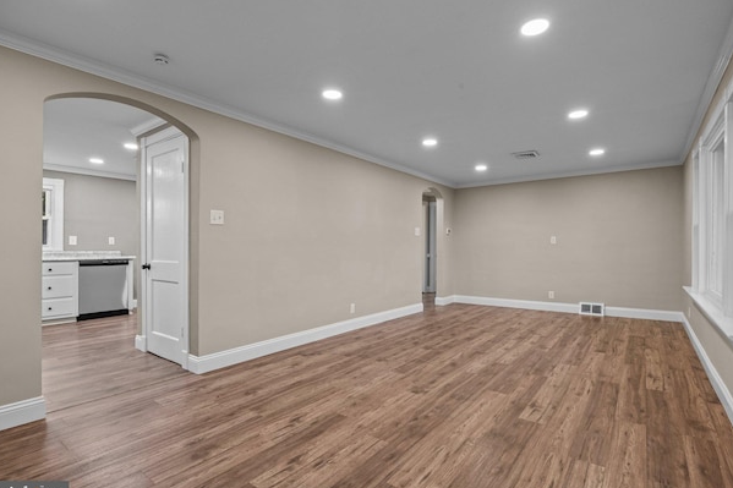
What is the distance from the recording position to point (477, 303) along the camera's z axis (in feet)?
23.8

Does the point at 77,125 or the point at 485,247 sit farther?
the point at 485,247

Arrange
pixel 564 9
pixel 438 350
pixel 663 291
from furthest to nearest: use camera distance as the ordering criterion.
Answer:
pixel 663 291 > pixel 438 350 > pixel 564 9

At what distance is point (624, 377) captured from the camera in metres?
3.15

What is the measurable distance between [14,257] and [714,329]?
5215mm

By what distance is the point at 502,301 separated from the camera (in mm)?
7025

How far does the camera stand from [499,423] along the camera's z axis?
7.68ft

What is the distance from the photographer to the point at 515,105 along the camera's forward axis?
346 cm

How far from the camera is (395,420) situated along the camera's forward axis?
2406mm

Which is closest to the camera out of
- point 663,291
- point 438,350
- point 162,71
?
point 162,71

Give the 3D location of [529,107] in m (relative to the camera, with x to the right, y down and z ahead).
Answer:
(1.56, -1.31, 3.49)

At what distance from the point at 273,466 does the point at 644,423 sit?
7.58 ft

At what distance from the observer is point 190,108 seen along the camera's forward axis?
10.9 feet

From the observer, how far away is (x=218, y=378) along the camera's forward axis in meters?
3.20

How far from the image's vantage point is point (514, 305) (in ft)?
22.6

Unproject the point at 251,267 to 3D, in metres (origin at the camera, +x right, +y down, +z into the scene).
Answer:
(-1.17, 0.24, 3.77)

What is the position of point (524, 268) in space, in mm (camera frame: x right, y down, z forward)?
(2963, 462, 6812)

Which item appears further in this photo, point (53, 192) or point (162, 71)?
point (53, 192)

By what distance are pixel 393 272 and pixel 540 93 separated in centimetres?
339

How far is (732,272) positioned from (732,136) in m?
0.95

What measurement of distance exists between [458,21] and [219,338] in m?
3.20

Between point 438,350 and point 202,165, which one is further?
point 438,350

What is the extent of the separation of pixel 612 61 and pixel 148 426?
4020 mm
